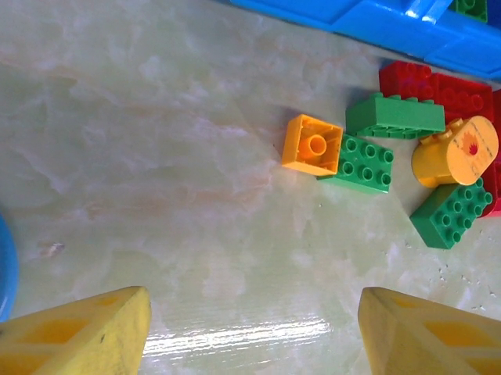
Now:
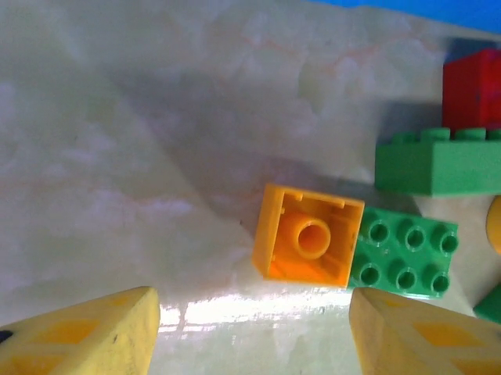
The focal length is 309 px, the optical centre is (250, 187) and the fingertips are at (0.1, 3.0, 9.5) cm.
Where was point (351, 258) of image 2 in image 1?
[338, 157]
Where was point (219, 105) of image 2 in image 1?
[262, 80]
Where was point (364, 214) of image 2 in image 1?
[343, 136]
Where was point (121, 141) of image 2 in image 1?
[211, 92]
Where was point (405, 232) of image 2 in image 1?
[365, 147]
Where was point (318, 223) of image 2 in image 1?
[320, 136]
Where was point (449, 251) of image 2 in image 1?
[389, 161]
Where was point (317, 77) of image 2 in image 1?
[312, 70]
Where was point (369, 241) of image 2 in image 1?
[346, 150]
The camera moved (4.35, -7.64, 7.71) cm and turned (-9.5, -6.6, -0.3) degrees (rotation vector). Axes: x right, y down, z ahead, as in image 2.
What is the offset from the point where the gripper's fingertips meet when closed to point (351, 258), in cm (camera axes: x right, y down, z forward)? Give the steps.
Same point in image 1: (338, 157)
Lens distortion: small
Corrected for the turn = (338, 157) rotated by (9.5, 6.6, 0.3) degrees = (382, 102)
Shift in y = 102 - 258 = -156 px
Pixels from centre = 102 - 187 = -85 px
Depth = (focal length · move down - pixels from centre · move ahead) / shift = (309 · (-7.64) - (-85) · 7.71) / (-156) = (-2360.76 - (-655.35)) / (-156) = -1705.41 / (-156) = 10.9 cm
Right of the camera = (x - centre x) · depth / focal length = (351 - 250) · 10.9 / 309 = 3.6 cm
Down from the camera = (y - centre y) · depth / focal length = (258 - 187) · 10.9 / 309 = 2.5 cm
Offset = (right, down, depth) - fingertips = (3.6, 2.5, 10.9) - (0.1, 3.0, 9.5) = (3.5, -0.5, 1.4) cm
Between the fingers? maybe
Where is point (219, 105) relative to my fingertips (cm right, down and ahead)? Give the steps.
Same point in image 1: (262, 80)
Lens distortion: small
Corrected for the turn = (262, 80) rotated by (9.5, 6.6, 0.3) degrees = (301, 17)
Shift in y = 17 - 105 = -88 px
Pixels from centre = 17 - 187 = -170 px
Depth = (focal length · move down - pixels from centre · move ahead) / shift = (309 · (-7.64) - (-170) · 7.71) / (-88) = (-2360.76 - (-1310.7)) / (-88) = -1050.06 / (-88) = 11.9 cm
Right of the camera = (x - centre x) · depth / focal length = (219 - 250) · 11.9 / 309 = -1.2 cm
Down from the camera = (y - centre y) · depth / focal length = (105 - 187) · 11.9 / 309 = -3.2 cm
Offset = (right, down, depth) - fingertips = (-1.2, -3.2, 11.9) - (0.1, 3.0, 9.5) = (-1.3, -6.2, 2.4) cm
Between the fingers? no
